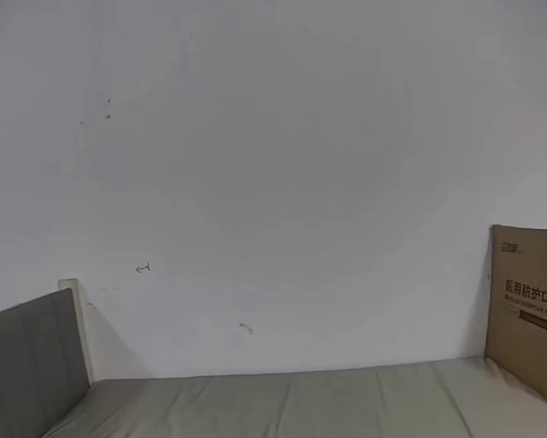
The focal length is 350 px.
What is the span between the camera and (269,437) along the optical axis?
2.306ft

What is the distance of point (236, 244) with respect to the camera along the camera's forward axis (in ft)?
3.717

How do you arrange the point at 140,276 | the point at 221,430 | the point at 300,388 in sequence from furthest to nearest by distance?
the point at 140,276
the point at 300,388
the point at 221,430

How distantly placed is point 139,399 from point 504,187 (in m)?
1.482

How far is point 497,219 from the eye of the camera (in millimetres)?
1173

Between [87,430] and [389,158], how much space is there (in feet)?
4.078

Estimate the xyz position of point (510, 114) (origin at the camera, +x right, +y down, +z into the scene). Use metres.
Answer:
(0.910, -0.464, 1.171)

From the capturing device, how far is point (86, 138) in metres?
1.127

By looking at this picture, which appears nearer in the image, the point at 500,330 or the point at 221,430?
the point at 221,430

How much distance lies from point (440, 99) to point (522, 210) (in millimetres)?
516

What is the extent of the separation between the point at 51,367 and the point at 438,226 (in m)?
1.334

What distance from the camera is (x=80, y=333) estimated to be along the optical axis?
3.422ft

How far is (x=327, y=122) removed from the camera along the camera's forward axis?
45.47 inches

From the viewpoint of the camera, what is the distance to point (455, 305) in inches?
45.69

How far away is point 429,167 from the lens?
116.5 cm

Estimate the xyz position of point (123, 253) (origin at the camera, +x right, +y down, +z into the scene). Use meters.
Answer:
(-0.504, 0.100, 1.117)

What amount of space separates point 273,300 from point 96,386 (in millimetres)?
694

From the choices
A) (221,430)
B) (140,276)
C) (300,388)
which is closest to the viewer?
(221,430)

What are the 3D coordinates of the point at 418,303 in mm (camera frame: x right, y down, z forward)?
(514, 273, 1153)

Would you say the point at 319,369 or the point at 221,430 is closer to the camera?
the point at 221,430

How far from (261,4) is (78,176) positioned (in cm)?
88.5

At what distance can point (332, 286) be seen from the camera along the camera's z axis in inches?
44.93

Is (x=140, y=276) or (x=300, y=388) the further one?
(x=140, y=276)
